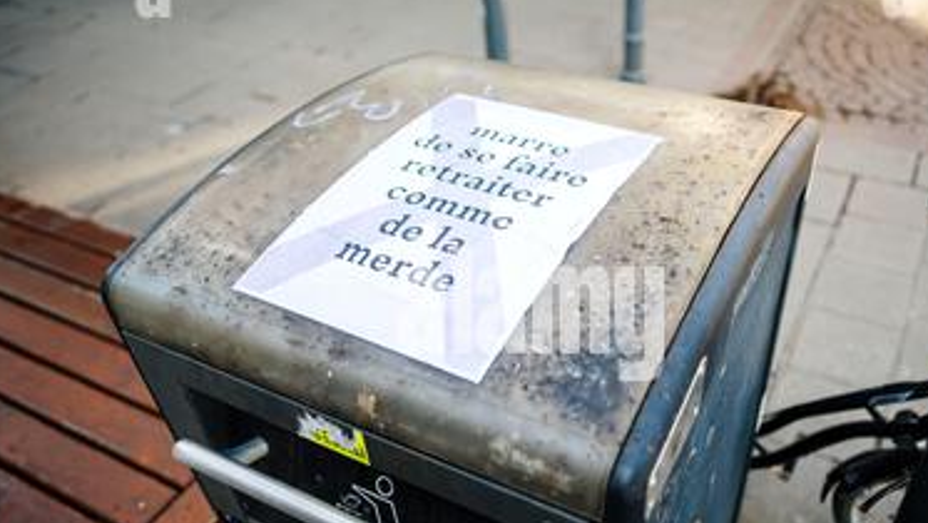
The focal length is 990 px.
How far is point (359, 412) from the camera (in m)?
1.052
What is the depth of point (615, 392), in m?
0.987
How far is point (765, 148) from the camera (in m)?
1.225
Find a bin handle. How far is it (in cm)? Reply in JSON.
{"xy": [337, 519], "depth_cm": 110.5}
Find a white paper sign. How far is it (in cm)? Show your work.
Pixel: (449, 230)
Opposite edges: (250, 295), (648, 135)
Apparent span = sqrt((648 - 250)^2 + (295 - 135)^2) = 429 px
Actual span ≈ 50.2 cm
Distance = focal length * actual span / apparent span = 990 * 50.2 / 429 = 115.8 cm
